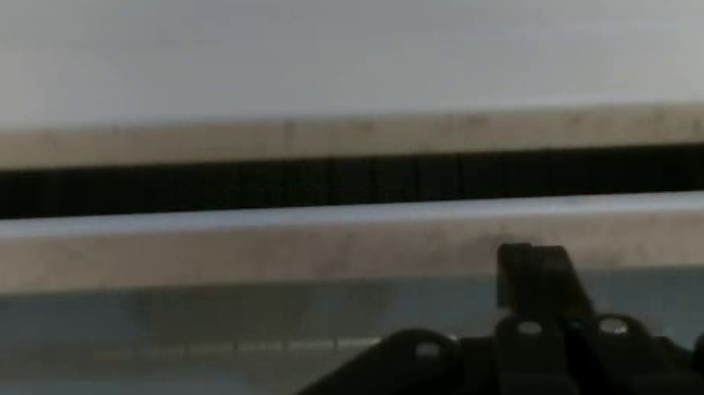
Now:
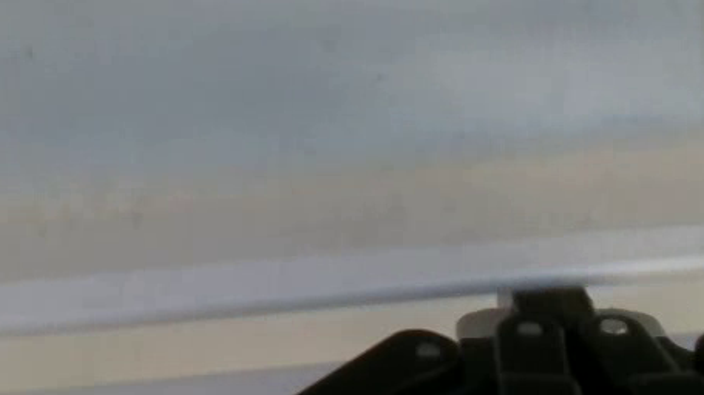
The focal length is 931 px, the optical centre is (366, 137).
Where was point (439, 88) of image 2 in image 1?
out of view
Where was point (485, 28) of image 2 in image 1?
out of view
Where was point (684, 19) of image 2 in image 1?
out of view
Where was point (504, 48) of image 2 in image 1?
out of view
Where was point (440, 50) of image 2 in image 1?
out of view
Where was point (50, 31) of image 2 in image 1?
out of view
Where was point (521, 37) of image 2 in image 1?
out of view
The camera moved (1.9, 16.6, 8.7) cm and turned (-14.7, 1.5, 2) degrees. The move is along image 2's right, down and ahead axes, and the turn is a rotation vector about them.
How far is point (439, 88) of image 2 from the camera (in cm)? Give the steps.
Same point in image 1: out of view, so can't triangulate
Depth ≈ 37.1 cm
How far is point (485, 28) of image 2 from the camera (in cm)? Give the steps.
Same point in image 1: out of view, so can't triangulate
Depth ≈ 37.2 cm
